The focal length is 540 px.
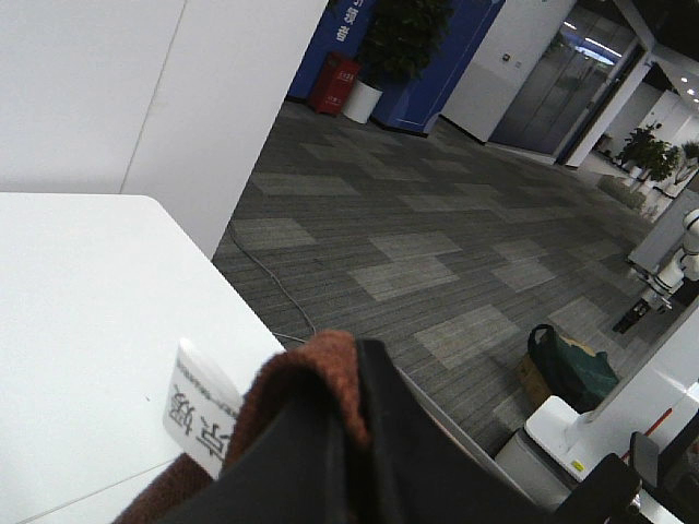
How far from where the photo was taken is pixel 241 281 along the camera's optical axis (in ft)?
8.087

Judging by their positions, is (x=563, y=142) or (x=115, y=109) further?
(x=563, y=142)

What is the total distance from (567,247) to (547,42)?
3.024 meters

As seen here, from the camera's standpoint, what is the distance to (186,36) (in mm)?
1072

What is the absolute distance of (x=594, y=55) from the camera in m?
7.194

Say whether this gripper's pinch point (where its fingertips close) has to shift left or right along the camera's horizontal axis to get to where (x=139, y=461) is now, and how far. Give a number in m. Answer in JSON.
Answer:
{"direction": "left", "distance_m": 0.254}

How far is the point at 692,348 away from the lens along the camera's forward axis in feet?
5.703

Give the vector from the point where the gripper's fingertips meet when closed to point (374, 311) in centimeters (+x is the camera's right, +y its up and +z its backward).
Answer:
(13.5, -34.8, -263.9)

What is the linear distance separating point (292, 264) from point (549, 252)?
309.7cm

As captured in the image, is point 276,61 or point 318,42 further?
point 318,42

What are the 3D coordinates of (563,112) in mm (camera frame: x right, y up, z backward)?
(2987, 1733, -7534)

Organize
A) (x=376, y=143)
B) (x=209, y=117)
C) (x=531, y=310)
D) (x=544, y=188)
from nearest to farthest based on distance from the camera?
(x=209, y=117) < (x=531, y=310) < (x=376, y=143) < (x=544, y=188)

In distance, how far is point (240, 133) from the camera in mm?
1373

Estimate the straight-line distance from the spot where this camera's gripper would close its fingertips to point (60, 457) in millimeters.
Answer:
638

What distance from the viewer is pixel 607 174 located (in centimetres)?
745.1

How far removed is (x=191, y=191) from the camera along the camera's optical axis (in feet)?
4.497

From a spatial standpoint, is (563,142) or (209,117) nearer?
(209,117)

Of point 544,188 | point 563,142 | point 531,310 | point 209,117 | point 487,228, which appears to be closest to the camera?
point 209,117

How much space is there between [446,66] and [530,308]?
3.296 meters

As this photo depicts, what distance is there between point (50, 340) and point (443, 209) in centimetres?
414.1

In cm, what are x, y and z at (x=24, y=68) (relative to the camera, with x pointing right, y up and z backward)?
(-52.4, 27.5, -88.3)

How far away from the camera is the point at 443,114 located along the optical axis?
749.7 cm

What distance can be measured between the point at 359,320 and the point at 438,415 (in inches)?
77.56

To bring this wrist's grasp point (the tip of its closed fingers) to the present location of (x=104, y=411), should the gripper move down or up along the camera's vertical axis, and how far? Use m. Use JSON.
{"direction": "down", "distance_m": 0.191}

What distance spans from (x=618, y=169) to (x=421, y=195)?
404.9 cm

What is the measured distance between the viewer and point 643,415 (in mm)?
1835

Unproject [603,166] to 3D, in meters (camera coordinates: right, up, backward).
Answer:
(3.534, 0.986, -7.511)
